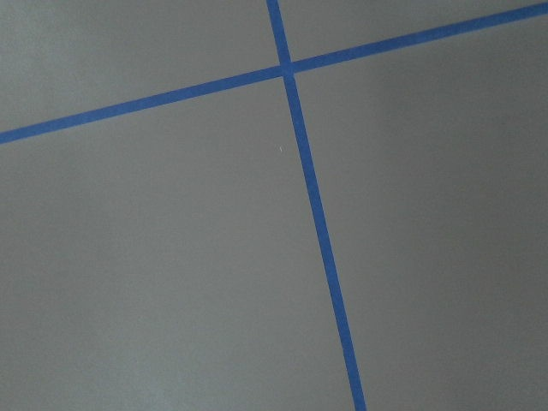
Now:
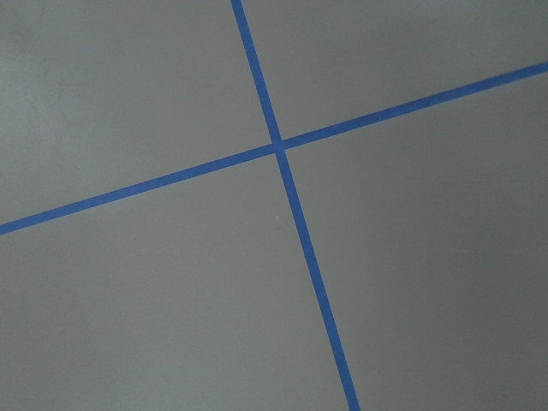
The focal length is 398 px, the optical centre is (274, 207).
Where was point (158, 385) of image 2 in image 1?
[144, 322]
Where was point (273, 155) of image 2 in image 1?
[281, 78]
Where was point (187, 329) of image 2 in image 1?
[176, 264]
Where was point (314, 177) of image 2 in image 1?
[325, 106]
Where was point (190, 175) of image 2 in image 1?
[186, 96]
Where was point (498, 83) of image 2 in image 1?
[536, 13]
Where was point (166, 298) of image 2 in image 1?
[155, 230]
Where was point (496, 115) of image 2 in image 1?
[530, 49]
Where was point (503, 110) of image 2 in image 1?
[538, 44]
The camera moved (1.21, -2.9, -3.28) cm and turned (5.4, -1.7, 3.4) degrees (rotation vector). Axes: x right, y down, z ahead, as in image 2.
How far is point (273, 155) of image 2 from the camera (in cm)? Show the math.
Same point in image 1: (281, 78)
Lens distortion: small
Corrected for the turn = (281, 78) rotated by (-5.4, 1.7, -3.4) degrees = (286, 118)
Disparity in y = 118 − 155 = -37 px
Pixels from centre = 118 − 207 = -89 px
Depth = (focal length × move down − pixels from centre × move ahead) ÷ disparity = (398 × (-2.9) − (-89) × (-3.28)) ÷ (-37) = (-1154.2 − 291.92) ÷ (-37) = -1446.12 ÷ (-37) = 39.1 cm
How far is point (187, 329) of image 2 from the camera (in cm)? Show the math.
Same point in image 1: (176, 264)
Lens distortion: small
Corrected for the turn = (176, 264) rotated by (-5.4, 1.7, -3.4) degrees = (191, 308)
Disparity in y = 308 − 329 = -21 px
Pixels from centre = 308 − 207 = 101 px
Depth = (focal length × move down − pixels from centre × move ahead) ÷ disparity = (398 × (-2.9) − 101 × (-3.28)) ÷ (-21) = (-1154.2 − (-331.28)) ÷ (-21) = -822.92 ÷ (-21) = 39.2 cm
